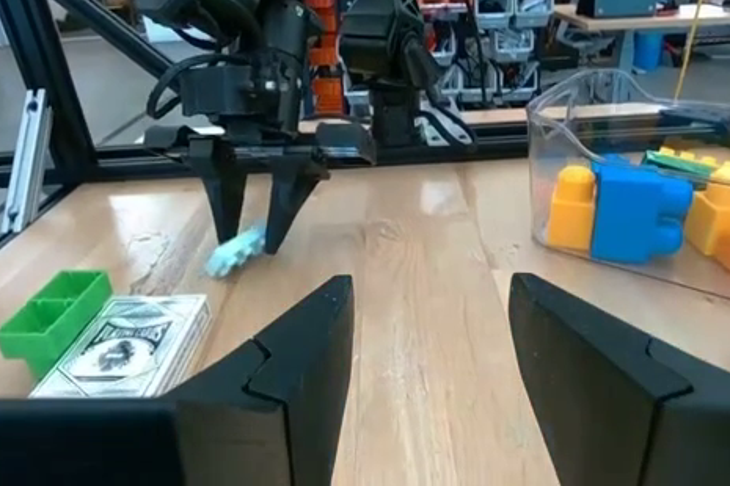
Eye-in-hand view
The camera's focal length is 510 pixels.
Find the depth of the small blue brick at column 646, row 198. In inches, please. A rough figure will do.
13 inches
Would a 3.3 inches slot accommodate the small blue brick at column 646, row 198 widthwise? Write 1 for yes and 0 for no.
1
